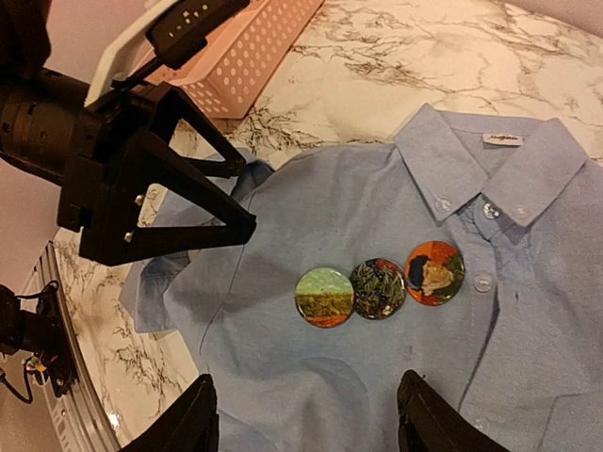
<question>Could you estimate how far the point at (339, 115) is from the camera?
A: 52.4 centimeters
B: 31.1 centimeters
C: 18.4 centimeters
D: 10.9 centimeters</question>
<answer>B: 31.1 centimeters</answer>
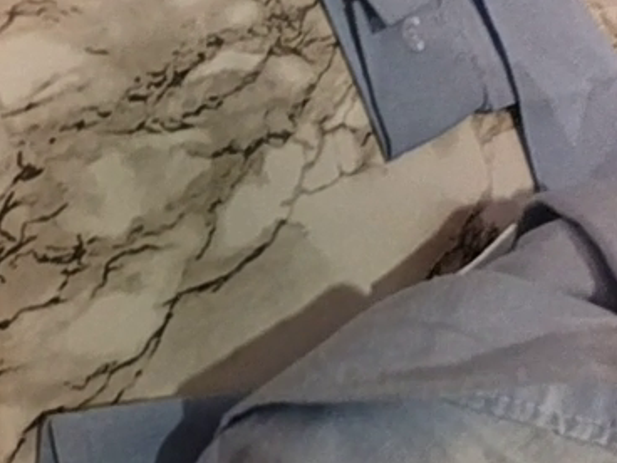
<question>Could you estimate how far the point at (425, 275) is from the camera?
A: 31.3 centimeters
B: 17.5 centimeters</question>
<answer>B: 17.5 centimeters</answer>
